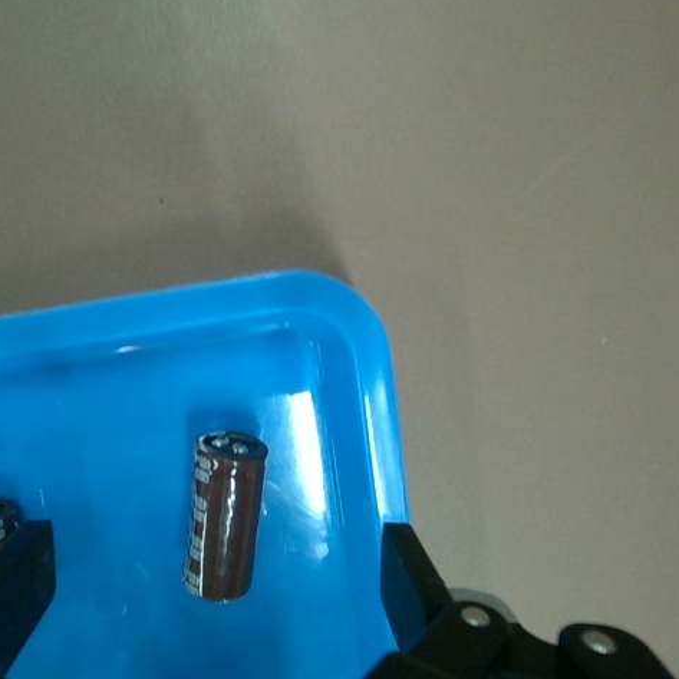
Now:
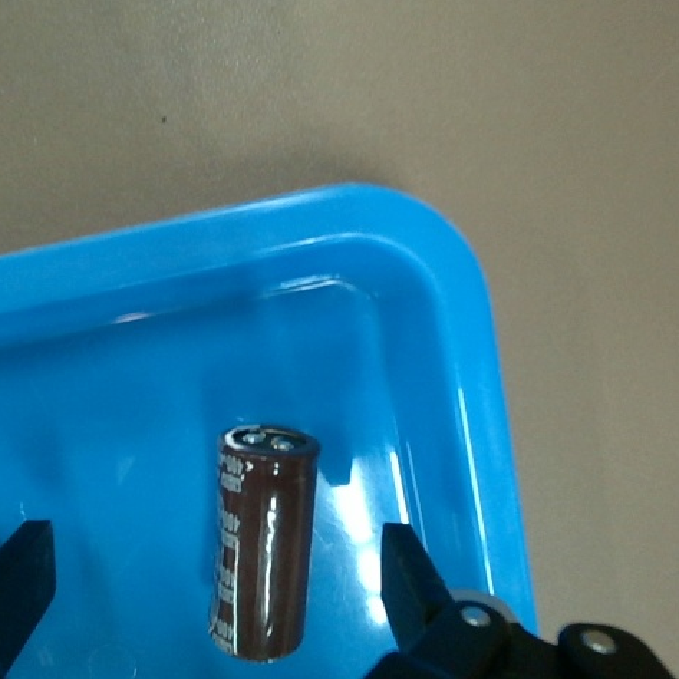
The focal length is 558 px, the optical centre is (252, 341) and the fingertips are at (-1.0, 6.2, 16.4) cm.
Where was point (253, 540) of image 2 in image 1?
[216, 517]
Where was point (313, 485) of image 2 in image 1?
[261, 479]
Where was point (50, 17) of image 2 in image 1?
[78, 120]
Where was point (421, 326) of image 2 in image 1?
[343, 370]
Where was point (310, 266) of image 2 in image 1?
[267, 319]
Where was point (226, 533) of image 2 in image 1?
[197, 511]
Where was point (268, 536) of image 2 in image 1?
[227, 514]
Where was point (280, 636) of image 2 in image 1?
[234, 584]
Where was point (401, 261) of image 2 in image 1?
[330, 327]
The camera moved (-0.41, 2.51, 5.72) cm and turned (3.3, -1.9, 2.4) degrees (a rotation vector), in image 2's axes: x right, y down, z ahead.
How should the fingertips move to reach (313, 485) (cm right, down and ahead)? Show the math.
In image 1: (261, 479)
Lens distortion: small
Without the rotation = (261, 479) rotated by (-3.3, 1.9, -2.4) degrees = (286, 513)
Disparity in y = 513 − 485 = 28 px
Pixels from centre = 513 − 341 = 172 px
Depth = (focal length × move down − pixels from centre × move ahead) / disparity = (558 × 2.51 − 172 × 5.72) / 28 = (1400.58 − 983.84) / 28 = 416.74 / 28 = 14.9 cm
Right of the camera = (x − centre x) × depth / focal length = (313 − 252) × 14.9 / 558 = 1.6 cm
Down from the camera = (y − centre y) × depth / focal length = (485 − 341) × 14.9 / 558 = 3.8 cm
Offset = (right, down, depth) − fingertips = (1.6, 3.8, 14.9) − (-1.0, 6.2, 16.4) = (2.6, -2.4, -1.5) cm
Between the fingers? no
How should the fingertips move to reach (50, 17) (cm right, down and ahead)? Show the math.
In image 1: (78, 120)
Lens distortion: small
Without the rotation = (78, 120) rotated by (-3.3, 1.9, -2.4) degrees = (93, 165)
Disparity in y = 165 − 17 = 148 px
Pixels from centre = 165 − 341 = -176 px
Depth = (focal length × move down − pixels from centre × move ahead) / disparity = (558 × 2.51 − (-176) × 5.72) / 148 = (1400.58 − (-1006.72)) / 148 = 2407.3 / 148 = 16.3 cm
Right of the camera ≈ -6.0 cm
Down from the camera ≈ -9.6 cm
Offset = (right, down, depth) − fingertips = (-6.0, -9.6, 16.3) − (-1.0, 6.2, 16.4) = (-5.0, -15.8, -0.1) cm
Between the fingers? no
